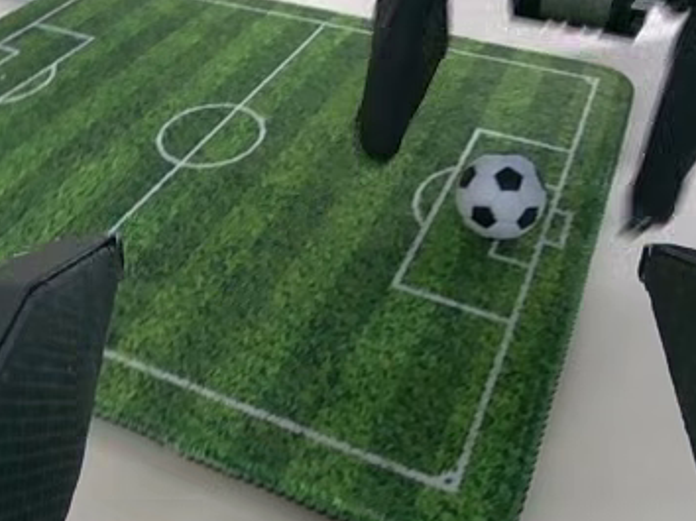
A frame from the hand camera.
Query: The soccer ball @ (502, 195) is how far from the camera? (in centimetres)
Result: 19.1 cm
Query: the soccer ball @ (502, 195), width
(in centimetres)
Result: 2.3 cm
